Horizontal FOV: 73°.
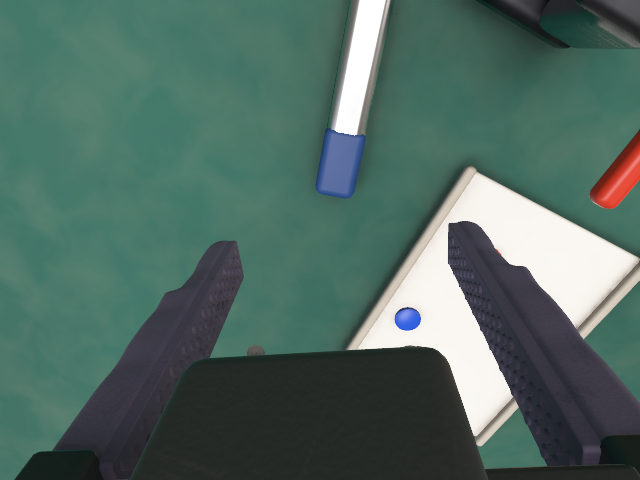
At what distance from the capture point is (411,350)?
4.8 cm

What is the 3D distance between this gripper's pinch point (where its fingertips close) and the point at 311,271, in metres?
0.20

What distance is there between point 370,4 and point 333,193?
0.12 metres

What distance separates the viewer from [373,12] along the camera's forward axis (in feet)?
0.86

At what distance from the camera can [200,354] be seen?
12.2cm

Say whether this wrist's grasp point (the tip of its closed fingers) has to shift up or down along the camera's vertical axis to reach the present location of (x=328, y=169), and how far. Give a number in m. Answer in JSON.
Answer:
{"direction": "up", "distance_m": 0.054}

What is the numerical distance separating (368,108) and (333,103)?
0.078 ft

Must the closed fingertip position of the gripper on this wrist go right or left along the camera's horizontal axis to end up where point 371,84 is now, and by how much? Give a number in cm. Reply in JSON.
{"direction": "right", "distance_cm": 2.5}

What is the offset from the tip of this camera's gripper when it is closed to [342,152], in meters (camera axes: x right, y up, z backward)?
(0.007, 0.065, -0.128)

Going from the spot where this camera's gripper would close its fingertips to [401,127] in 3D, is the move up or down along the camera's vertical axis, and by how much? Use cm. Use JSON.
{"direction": "up", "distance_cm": 8.5}

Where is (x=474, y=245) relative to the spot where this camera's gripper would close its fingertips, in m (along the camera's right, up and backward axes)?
(0.042, 0.002, 0.028)

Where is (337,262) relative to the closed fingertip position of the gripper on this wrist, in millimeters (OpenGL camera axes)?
(6, -14, -189)

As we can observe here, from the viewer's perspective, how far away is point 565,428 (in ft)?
0.25

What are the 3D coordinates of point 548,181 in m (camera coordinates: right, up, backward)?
(0.171, 0.044, -0.320)

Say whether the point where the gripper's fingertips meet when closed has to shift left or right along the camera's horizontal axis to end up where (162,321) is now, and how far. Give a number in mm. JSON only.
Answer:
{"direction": "left", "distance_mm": 52}

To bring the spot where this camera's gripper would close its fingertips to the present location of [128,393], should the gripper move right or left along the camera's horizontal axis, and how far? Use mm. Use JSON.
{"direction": "left", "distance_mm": 50}

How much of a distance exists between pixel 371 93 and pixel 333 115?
0.03 metres

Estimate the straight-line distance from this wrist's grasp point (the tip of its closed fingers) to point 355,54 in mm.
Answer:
160

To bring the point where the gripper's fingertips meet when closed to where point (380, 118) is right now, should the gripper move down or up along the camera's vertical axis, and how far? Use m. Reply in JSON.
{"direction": "up", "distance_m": 0.091}

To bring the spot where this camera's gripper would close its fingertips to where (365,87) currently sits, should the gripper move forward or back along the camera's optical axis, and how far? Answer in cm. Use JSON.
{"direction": "forward", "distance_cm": 11.1}
